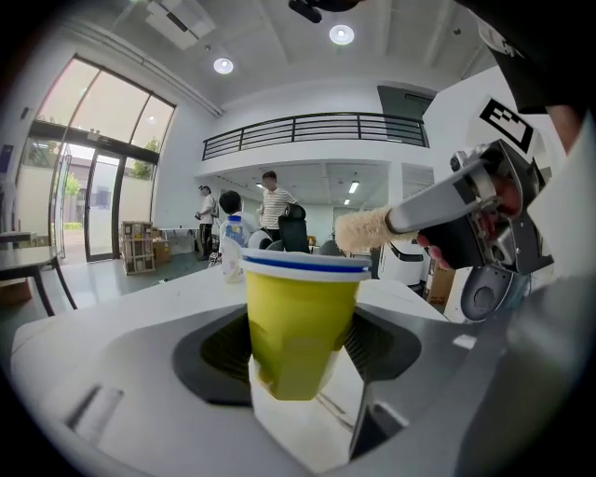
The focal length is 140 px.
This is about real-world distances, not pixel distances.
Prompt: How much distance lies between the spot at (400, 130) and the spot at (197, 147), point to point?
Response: 5.74 meters

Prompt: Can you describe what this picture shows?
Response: A gripper holds a yellow cup with a blue and white rim over a white table, while a fuzzy brush is held out from the right and people stand in the background of a bright, high-ceilinged room.

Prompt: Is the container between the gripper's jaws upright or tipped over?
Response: Upright

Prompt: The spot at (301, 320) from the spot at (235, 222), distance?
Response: 0.37 meters

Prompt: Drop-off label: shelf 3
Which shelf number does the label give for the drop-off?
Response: The label gives shelf 3.

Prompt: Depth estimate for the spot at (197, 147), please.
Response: 3.53 meters

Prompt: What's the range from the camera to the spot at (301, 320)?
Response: 0.06 meters

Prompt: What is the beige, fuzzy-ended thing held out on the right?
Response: A brush

